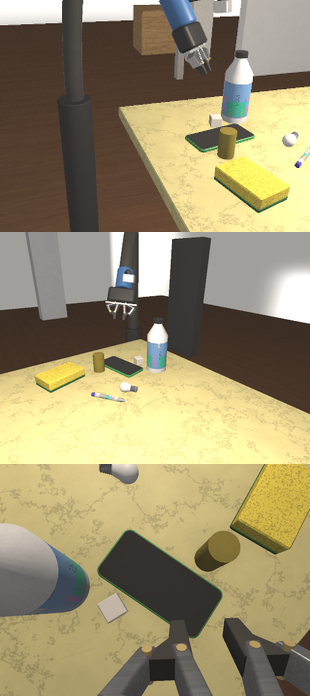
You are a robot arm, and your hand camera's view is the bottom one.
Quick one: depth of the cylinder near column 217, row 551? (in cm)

Approximately 22.4 centimeters.

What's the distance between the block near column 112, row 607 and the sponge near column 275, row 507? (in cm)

Close to 23.4 centimeters.

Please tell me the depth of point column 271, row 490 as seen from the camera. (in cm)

26.8 centimeters or so.

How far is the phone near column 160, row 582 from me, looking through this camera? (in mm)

Approximately 266 millimeters.

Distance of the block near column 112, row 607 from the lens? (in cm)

24.1 centimeters.

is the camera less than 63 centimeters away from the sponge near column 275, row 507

Yes

